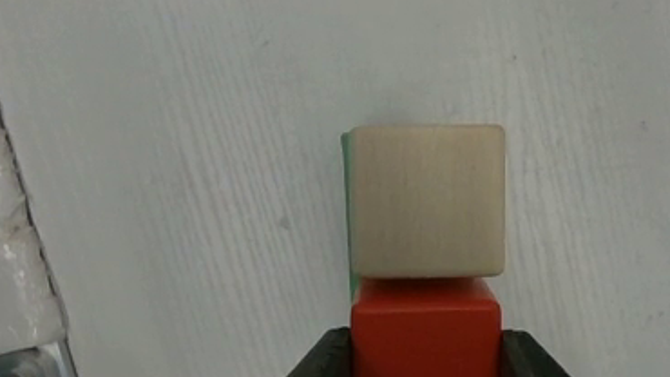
> Reading the image line by line, starting at the top like a page of text, which of the cream cube near column 424, row 200 or the red cube near column 424, row 361 comes earlier?
[A] the cream cube
[B] the red cube
A
> Plotting raw top-origin pixel (x, y) centers on a standard y-up chart, which point sits nearer the chart's bottom, the cream cube near column 424, row 200 or the red cube near column 424, row 361?
[A] the cream cube
[B] the red cube
A
